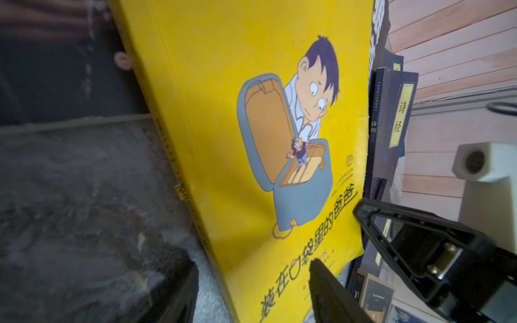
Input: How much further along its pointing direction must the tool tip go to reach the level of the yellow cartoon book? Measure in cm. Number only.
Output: 2.7
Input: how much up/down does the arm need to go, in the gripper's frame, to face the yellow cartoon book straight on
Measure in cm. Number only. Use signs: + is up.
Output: 8.6
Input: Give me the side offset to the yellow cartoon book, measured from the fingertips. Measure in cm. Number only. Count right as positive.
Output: -0.1
